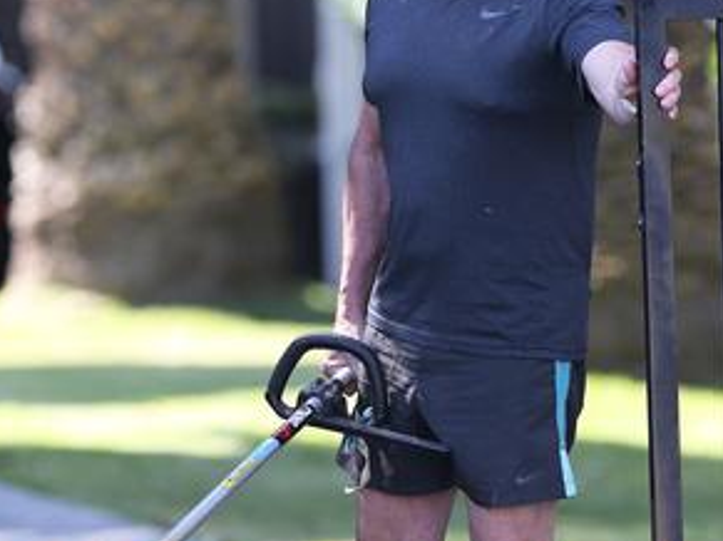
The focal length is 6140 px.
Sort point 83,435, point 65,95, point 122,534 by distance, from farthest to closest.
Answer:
point 65,95 → point 83,435 → point 122,534

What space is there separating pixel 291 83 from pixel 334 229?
319 inches

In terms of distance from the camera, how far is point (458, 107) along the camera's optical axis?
32.0ft

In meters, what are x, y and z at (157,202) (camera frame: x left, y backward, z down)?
(1.02, -30.83, -0.34)

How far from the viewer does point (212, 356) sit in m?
26.8

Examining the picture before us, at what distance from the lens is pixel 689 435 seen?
21.5 meters

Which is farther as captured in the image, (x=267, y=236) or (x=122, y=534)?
(x=267, y=236)

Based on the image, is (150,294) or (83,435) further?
(150,294)

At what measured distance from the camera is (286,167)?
3538cm

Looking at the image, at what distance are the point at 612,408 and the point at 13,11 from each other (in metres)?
19.3

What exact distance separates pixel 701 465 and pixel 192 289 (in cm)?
1111

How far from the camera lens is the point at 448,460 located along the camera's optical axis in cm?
1003

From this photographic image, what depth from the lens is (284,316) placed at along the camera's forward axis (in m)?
30.0

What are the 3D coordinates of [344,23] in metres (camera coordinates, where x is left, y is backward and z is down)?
(0.09, -32.77, -1.32)

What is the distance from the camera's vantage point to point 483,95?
9699 mm

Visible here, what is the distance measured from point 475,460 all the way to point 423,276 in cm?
33

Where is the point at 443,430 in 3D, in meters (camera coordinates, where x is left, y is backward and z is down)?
(-0.13, -9.91, 0.26)

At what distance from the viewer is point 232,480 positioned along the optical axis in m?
9.60

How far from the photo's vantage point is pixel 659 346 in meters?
9.68

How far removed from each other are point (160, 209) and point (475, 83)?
2120 cm

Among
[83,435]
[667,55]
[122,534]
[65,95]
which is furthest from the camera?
[65,95]

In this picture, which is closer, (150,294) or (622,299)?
(622,299)

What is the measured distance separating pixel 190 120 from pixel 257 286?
3.77ft
